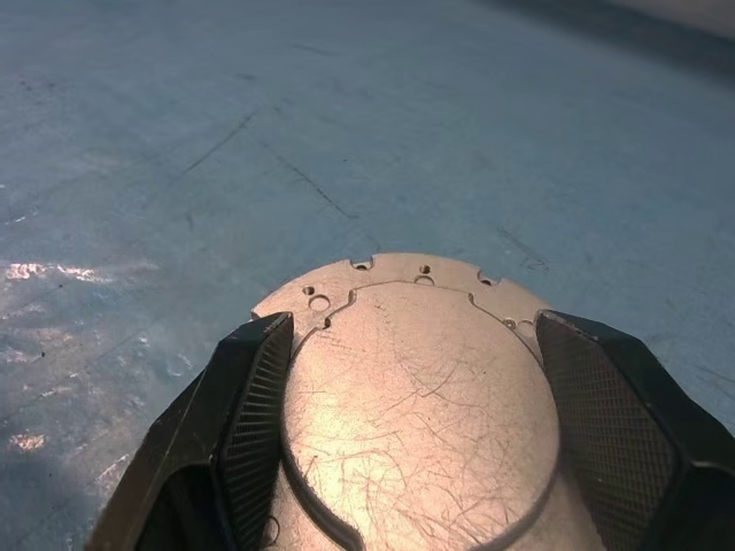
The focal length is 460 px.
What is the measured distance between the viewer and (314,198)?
186 millimetres

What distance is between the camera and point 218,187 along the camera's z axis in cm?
18.5

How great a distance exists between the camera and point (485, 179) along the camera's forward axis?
0.207m

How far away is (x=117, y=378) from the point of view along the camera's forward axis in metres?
0.125

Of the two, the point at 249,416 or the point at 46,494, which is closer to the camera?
the point at 249,416

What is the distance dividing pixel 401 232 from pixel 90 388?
116 millimetres

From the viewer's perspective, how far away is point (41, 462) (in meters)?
0.108

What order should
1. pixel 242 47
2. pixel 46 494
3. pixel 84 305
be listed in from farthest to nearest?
pixel 242 47 → pixel 84 305 → pixel 46 494

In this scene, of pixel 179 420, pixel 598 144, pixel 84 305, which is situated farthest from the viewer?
pixel 598 144

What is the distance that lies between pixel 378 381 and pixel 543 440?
34mm

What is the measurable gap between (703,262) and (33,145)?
11.33 inches

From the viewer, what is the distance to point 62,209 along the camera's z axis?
0.168 m

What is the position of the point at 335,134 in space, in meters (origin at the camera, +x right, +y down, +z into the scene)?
(-0.014, -0.069, 0.220)

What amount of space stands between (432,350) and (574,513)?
0.040 metres

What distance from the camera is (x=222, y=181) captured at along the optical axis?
7.39 inches

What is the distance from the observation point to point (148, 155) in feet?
0.644

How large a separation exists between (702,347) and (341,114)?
7.36 inches

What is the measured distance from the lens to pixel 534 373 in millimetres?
96

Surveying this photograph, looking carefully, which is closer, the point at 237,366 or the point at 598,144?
the point at 237,366

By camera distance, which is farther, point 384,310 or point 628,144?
point 628,144

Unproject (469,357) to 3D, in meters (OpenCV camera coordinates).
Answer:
(0.023, 0.018, 0.098)

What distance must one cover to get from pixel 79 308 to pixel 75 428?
4.1cm

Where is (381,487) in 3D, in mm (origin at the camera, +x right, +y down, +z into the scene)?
(3, 38, 79)
